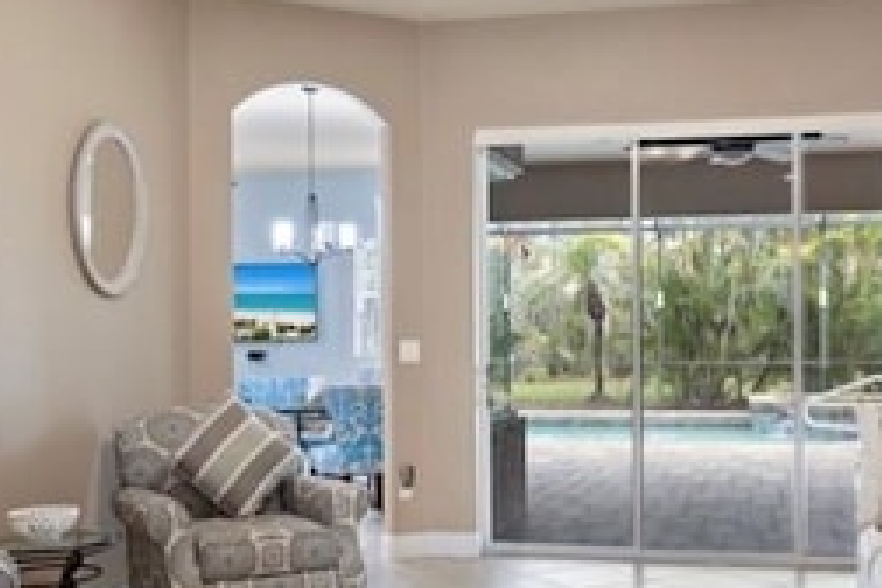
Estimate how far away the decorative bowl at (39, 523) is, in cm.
397.3
